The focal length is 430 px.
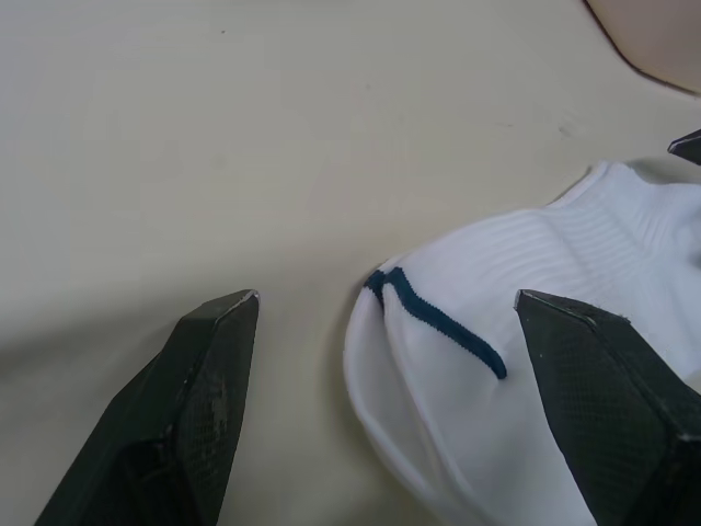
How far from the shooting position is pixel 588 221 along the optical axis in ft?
0.621

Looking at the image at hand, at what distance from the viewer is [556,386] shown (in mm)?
85

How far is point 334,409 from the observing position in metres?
0.104

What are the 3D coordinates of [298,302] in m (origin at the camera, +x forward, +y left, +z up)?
(0.113, 0.014, -0.011)

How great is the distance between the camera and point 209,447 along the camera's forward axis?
0.068 meters

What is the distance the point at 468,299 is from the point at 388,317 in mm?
26

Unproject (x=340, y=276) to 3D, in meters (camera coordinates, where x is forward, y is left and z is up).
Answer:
(0.121, 0.003, -0.004)

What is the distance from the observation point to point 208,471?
0.067m

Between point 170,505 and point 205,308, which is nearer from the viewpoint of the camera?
point 170,505

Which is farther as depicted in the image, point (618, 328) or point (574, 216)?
point (574, 216)

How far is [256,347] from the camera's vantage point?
10.5 centimetres

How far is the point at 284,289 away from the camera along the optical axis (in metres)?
0.114

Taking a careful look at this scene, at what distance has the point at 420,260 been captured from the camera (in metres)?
0.132

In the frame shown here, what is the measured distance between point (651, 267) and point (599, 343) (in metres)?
0.156

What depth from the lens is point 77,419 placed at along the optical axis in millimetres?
87

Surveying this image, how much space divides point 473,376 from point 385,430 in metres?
0.029

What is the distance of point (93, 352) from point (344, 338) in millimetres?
58

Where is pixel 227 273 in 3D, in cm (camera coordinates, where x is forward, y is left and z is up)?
(11.1, 3.2, -0.3)

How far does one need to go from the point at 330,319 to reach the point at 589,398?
6.3 centimetres

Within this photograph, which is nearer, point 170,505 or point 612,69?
point 170,505

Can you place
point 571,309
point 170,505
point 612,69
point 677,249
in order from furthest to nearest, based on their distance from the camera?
point 612,69
point 677,249
point 571,309
point 170,505

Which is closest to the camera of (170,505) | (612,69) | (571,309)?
(170,505)

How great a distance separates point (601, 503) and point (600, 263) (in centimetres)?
12.6
